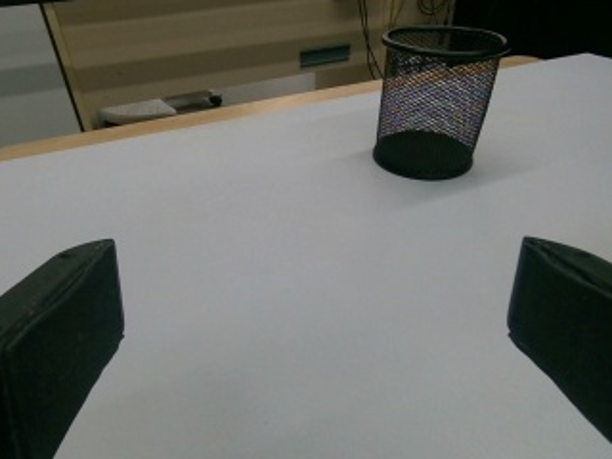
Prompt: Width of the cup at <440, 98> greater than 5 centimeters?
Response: Yep.

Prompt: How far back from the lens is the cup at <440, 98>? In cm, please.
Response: Its depth is about 29.6 centimeters.

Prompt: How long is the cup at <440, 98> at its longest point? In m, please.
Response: My estimate is 0.126 meters.

